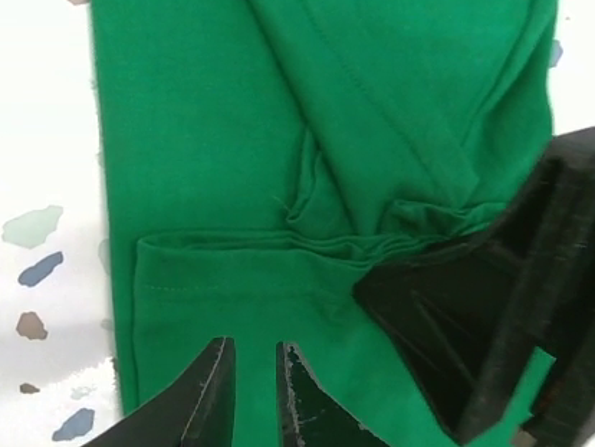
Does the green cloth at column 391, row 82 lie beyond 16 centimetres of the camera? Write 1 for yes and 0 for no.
1
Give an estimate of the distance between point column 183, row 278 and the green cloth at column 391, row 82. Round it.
12 centimetres
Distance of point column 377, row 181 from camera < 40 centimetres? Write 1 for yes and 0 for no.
1
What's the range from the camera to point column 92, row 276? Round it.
19 centimetres
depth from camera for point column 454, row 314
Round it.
18 centimetres
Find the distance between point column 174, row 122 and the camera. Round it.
20 centimetres
